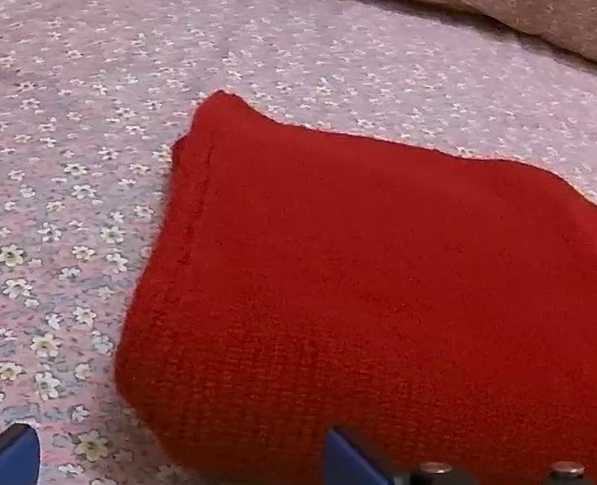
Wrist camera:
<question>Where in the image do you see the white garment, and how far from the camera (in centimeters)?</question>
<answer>Not in view</answer>
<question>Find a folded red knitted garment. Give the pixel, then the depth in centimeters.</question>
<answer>[466, 322], 22cm</answer>
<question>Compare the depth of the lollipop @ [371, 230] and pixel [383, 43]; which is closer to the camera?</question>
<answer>No lollipop in this image</answer>
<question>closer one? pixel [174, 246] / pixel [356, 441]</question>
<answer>Pixel [356, 441]</answer>
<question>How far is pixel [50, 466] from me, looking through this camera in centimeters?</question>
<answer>18cm</answer>
